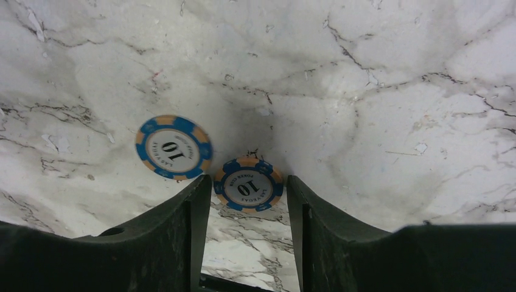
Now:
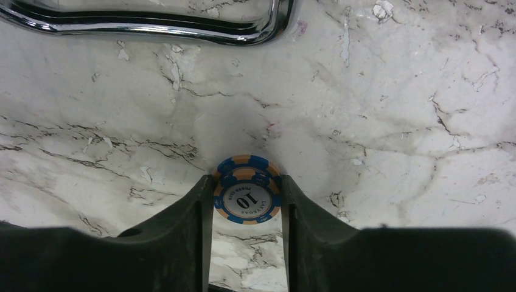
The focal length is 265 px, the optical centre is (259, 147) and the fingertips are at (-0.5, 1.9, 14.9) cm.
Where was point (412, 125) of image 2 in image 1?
[313, 60]
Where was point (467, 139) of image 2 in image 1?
[384, 73]
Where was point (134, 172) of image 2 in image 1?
[37, 141]
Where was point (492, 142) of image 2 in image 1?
[416, 75]
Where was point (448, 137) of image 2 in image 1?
[361, 73]
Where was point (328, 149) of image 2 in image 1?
[227, 98]
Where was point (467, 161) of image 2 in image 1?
[393, 102]
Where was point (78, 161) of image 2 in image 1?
out of view
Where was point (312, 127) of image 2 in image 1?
[200, 73]
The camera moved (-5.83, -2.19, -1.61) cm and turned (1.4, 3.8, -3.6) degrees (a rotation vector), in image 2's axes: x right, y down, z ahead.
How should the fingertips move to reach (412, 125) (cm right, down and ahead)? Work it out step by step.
Same point in image 1: (313, 60)
Lens distortion: small
Without the rotation = (313, 60) rotated by (-1.4, -3.8, 3.6) degrees = (300, 71)
Shift in x = 300 - 412 = -112 px
Pixels from centre = 300 - 259 = 41 px
Depth = (focal length · move right - pixels from centre · move ahead) / shift = (265 · (-5.83) - 41 · (-1.61)) / (-112) = (-1544.95 - (-66.01)) / (-112) = -1478.94 / (-112) = 13.2 cm
Right of the camera = (x - centre x) · depth / focal length = (412 - 259) · 13.2 / 265 = 7.6 cm
Down from the camera = (y - centre y) · depth / focal length = (125 - 147) · 13.2 / 265 = -1.1 cm
Offset = (right, down, depth) - fingertips = (7.6, -1.1, 13.2) - (-0.5, 1.9, 14.9) = (8.1, -3.0, -1.7) cm
Between the fingers? no
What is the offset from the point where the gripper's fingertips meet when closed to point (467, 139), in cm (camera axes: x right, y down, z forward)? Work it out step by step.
Same point in image 1: (384, 73)
Lens distortion: small
Without the rotation = (384, 73) rotated by (-1.4, -3.8, 3.6) degrees = (366, 89)
Shift in x = 366 - 467 = -101 px
Pixels from centre = 366 - 259 = 107 px
Depth = (focal length · move right - pixels from centre · move ahead) / shift = (265 · (-5.83) - 107 · (-1.61)) / (-101) = (-1544.95 - (-172.27)) / (-101) = -1372.68 / (-101) = 13.6 cm
Right of the camera = (x - centre x) · depth / focal length = (467 - 259) · 13.6 / 265 = 10.7 cm
Down from the camera = (y - centre y) · depth / focal length = (139 - 147) · 13.6 / 265 = -0.4 cm
Offset = (right, down, depth) - fingertips = (10.7, -0.4, 13.6) - (-0.5, 1.9, 14.9) = (11.2, -2.3, -1.3) cm
Between the fingers? no
